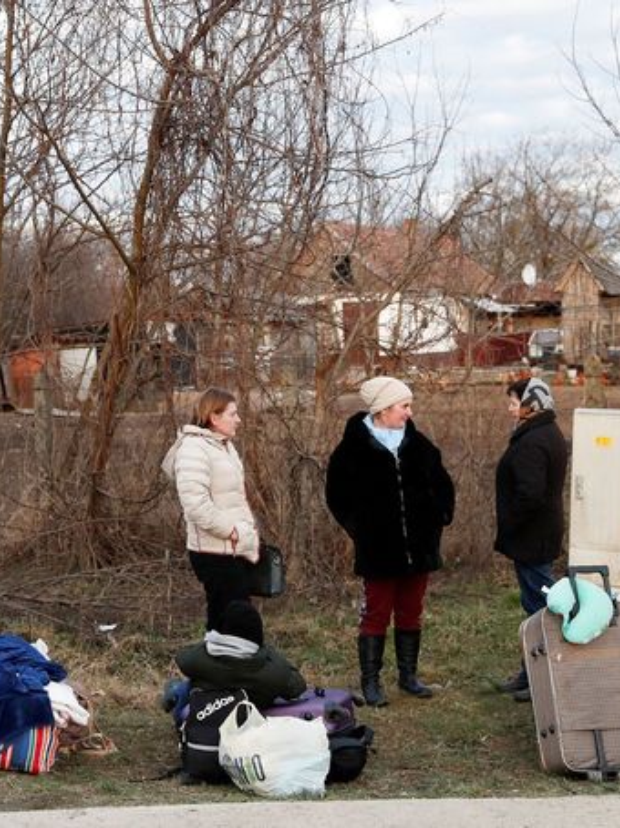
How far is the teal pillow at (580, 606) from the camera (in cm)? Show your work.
Endpoints: (546, 606), (615, 606)
Physical size ≈ 29.8 cm
Apparent size = 615 − 546 = 69 px
Focal length ≈ 1420 px
Distance from the camera = focal length × physical size / apparent size = 1420 × 29.8 / 69 = 613.3 cm
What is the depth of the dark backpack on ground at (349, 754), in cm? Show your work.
Endpoints: (350, 725), (349, 782)
Physical size ≈ 23.7 cm
Apparent size = √((350 − 349)² + (782 − 725)²) = 57 px
Distance from the camera = focal length × physical size / apparent size = 1420 × 23.7 / 57 = 590.4 cm
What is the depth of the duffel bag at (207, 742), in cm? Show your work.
Endpoints: (219, 690), (200, 782)
Physical size ≈ 39.4 cm
Apparent size = √((219 − 200)² + (782 − 690)²) = 94 px
Distance from the camera = focal length × physical size / apparent size = 1420 × 39.4 / 94 = 595.2 cm
